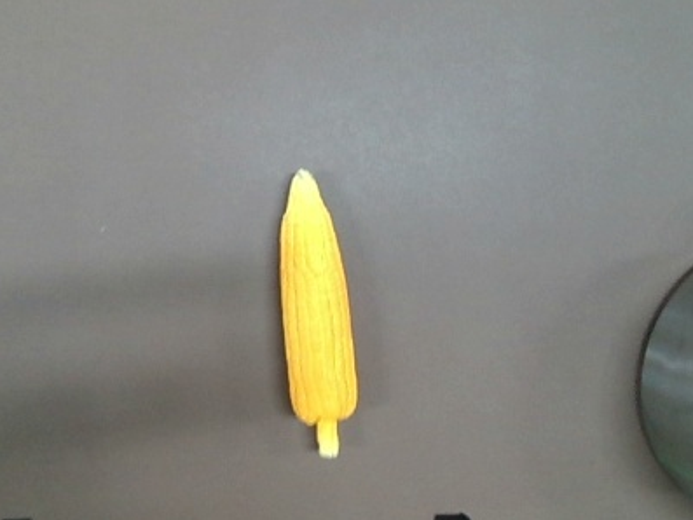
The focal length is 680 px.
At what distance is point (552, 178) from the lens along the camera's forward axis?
51.8cm

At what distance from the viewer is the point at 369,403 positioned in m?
0.520

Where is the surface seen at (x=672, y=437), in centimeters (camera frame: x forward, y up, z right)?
(51.2, -13.0, 23.7)

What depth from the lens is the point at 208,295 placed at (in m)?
0.499

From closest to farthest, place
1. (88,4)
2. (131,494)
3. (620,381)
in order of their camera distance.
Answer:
(88,4)
(131,494)
(620,381)

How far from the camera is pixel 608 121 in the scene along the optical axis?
518 mm

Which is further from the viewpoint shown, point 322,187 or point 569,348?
point 569,348

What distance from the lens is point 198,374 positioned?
0.504 meters

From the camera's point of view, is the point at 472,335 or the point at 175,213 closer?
the point at 175,213

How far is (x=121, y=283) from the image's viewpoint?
490 millimetres

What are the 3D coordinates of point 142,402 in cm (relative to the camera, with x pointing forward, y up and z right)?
(50.0, -10.9, -15.6)

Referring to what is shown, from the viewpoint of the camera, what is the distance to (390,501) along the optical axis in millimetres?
530

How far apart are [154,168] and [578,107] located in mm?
314

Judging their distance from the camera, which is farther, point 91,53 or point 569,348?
point 569,348

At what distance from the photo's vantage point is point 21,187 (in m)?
0.475

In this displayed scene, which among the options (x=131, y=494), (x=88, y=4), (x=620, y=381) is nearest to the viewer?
(x=88, y=4)

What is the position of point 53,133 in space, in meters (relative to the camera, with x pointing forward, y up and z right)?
(0.474, 0.092, -0.213)

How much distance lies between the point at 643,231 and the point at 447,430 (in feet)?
0.691

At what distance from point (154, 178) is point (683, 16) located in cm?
40.2

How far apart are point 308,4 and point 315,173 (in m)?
0.120

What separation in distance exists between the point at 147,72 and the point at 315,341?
0.744ft

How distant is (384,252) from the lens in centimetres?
51.0

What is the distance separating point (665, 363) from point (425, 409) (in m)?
0.178
